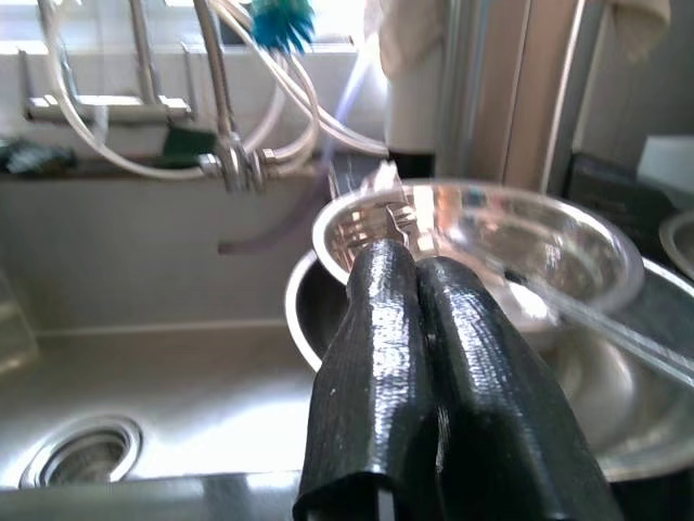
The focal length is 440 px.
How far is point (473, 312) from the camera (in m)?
0.069
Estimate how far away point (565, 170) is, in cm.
36.6
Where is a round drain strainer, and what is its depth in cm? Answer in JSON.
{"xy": [98, 449], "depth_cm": 47.0}
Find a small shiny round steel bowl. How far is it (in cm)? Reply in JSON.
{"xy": [545, 238], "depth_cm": 23.9}
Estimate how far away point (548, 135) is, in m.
0.347
